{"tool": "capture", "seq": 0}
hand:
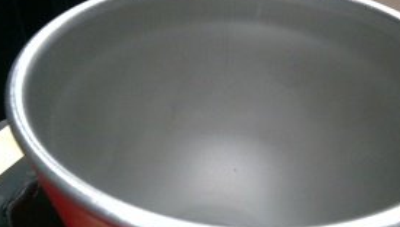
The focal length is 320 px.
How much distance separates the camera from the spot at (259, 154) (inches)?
4.8 in.

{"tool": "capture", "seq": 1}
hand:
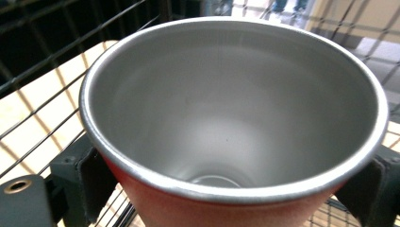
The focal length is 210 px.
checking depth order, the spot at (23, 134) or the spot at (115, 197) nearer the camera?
The spot at (115, 197).

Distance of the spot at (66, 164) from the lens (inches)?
2.4 in.

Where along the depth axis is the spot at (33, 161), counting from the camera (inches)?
8.1 in.

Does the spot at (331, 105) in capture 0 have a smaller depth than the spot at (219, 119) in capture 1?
Yes.

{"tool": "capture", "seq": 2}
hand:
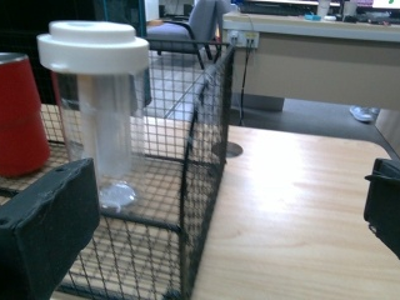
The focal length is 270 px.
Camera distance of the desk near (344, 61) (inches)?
54.9 in.

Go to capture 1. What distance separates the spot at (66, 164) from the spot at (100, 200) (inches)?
0.8 in.

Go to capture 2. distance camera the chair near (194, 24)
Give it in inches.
126.9 in.

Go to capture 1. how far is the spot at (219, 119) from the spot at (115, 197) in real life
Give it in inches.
4.6 in.

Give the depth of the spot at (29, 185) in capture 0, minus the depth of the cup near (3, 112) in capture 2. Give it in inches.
-8.9 in.

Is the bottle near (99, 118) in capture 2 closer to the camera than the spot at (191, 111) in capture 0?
No.

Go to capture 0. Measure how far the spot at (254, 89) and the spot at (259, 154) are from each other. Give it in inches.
1.0 in.

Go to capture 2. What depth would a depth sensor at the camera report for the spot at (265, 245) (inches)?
10.4 in.

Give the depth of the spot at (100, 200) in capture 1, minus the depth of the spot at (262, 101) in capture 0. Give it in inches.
-1.6 in.

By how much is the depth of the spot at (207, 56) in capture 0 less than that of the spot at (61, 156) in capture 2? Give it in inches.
11.0 in.

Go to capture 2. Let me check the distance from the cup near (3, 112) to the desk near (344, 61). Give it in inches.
60.1 in.

